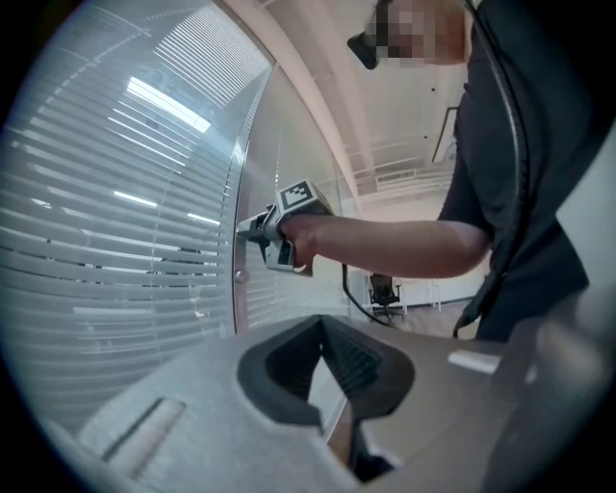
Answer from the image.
Is it more than 4.3 m from the camera to pixel (420,154)?
no
How far is pixel (262,116) from pixel (420,154), in m? Roughly is fine.
3.3 m
How far apart are pixel (425,324) and pixel (362,144) in real space, point to point, in m? Roughly is fine.
3.3 m
Please give distance of pixel (260,172) from pixel (238,324). Use m. Roughly is fine.
0.4 m
pixel (398,288) vs pixel (425,324), which is further away
pixel (398,288)
Where along the depth axis is pixel (260,172), counting from the camera, in m? Roughly is fine.
0.4 m
How far off is pixel (238,324) from whoever took this picture, in m? Roughly is fine.
0.3 m
Camera-to-pixel (362,144) range, in m? Roughly is fine.
2.4 m
